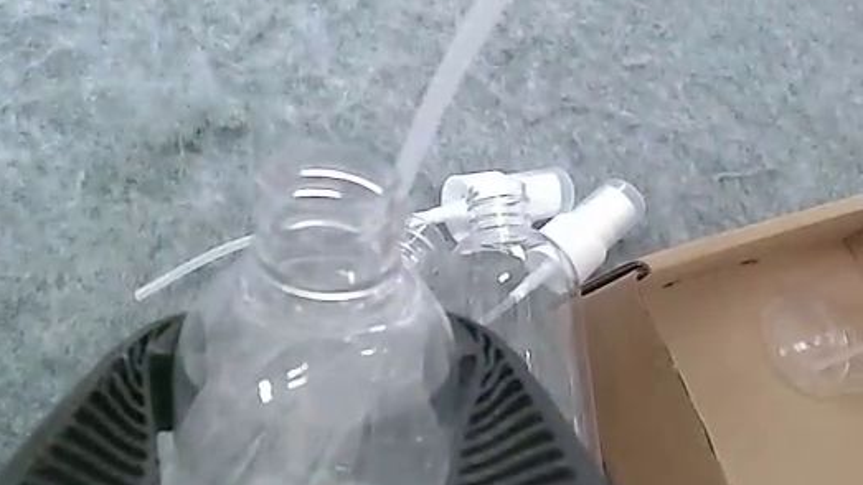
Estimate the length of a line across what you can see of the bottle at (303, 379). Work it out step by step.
True size: about 4.5 cm
Edges: (175, 379), (454, 379)
Apparent size = 454 - 175 = 279 px
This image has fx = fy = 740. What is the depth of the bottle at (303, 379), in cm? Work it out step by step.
Distance from the camera = focal length * true size / apparent size = 740 * 4.5 / 279 = 11.9 cm
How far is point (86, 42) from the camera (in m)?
0.238
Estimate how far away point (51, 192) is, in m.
0.219
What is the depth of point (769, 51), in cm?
33.4
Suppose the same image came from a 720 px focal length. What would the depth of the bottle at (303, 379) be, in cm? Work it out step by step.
Distance from the camera = focal length * true size / apparent size = 720 * 4.5 / 279 = 11.6 cm
